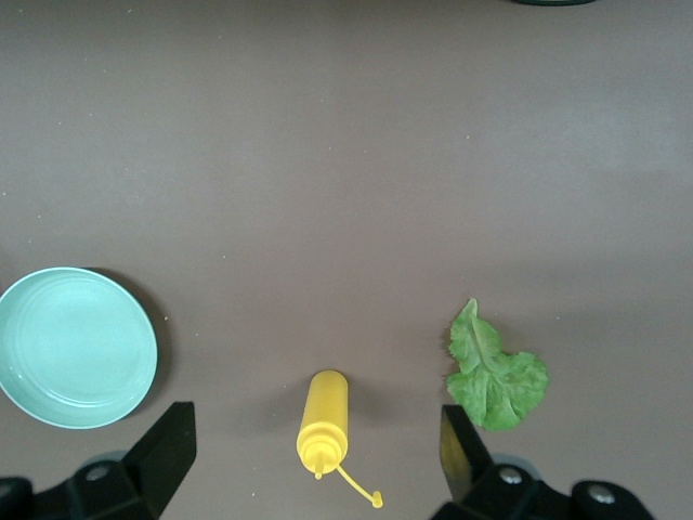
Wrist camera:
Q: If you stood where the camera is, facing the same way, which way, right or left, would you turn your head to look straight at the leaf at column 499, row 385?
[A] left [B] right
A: B
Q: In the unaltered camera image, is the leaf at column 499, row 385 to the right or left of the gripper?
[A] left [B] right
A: B
